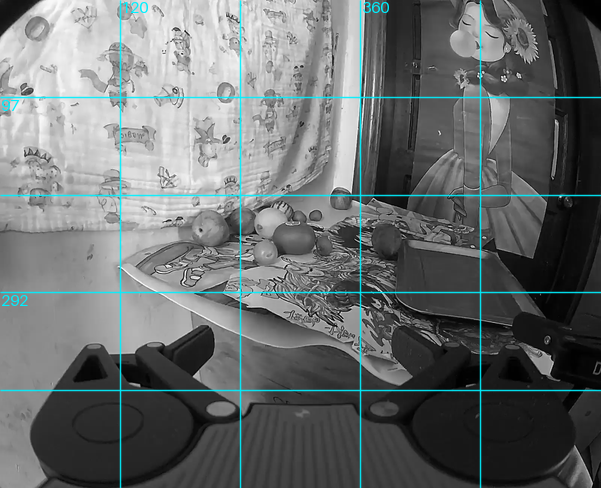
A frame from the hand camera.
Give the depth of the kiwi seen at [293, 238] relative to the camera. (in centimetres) It's 39.0 centimetres away.
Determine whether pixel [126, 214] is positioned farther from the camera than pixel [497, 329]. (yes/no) Yes
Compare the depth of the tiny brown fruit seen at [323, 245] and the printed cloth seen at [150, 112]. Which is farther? The tiny brown fruit is the more distant one.
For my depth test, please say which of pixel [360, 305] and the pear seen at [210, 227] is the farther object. That would be the pear seen at [210, 227].
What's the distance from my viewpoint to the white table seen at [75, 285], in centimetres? Looks like 25.3 centimetres.
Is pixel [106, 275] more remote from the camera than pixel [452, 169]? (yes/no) No
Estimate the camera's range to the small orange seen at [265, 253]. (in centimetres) Close to 35.1 centimetres.
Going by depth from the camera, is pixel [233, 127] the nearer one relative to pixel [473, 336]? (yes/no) No
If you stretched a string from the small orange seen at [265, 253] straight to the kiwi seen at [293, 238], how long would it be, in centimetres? I'd say 5.6 centimetres.
